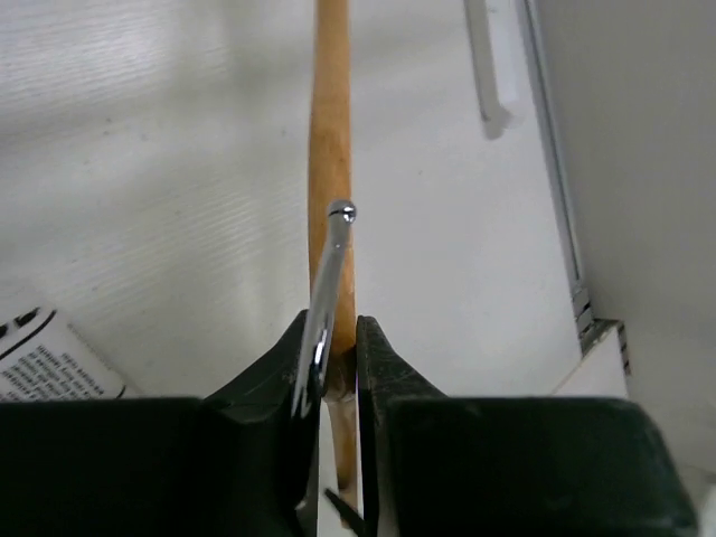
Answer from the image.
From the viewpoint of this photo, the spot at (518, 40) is 41.3 cm away.
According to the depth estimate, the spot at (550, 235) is 48.5 cm from the camera.
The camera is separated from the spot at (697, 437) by 59.5 cm.
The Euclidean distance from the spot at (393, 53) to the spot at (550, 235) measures 27.1 cm.
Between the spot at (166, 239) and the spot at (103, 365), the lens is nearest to the spot at (103, 365).
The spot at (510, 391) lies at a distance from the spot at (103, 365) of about 39.0 cm.
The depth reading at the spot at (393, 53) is 33.4 cm.
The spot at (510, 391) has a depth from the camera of 46.5 cm.
